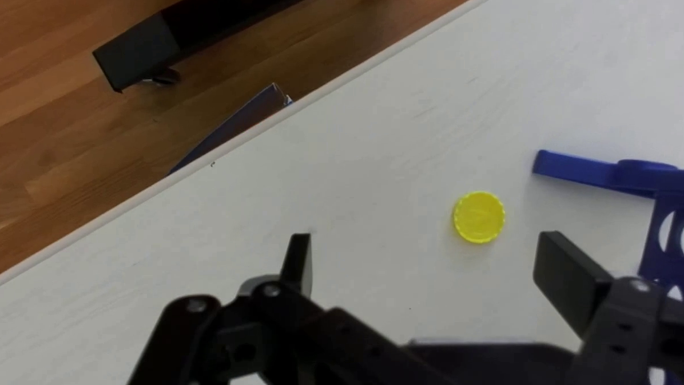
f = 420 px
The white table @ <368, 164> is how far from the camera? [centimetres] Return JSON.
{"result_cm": 25.2}
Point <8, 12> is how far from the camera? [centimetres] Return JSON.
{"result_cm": 86.5}
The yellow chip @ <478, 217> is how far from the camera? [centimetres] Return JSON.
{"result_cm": 25.4}
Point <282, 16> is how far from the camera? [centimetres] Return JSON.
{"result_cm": 88.9}
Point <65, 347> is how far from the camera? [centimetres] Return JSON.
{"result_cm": 24.9}
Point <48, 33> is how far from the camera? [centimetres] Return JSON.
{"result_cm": 87.3}
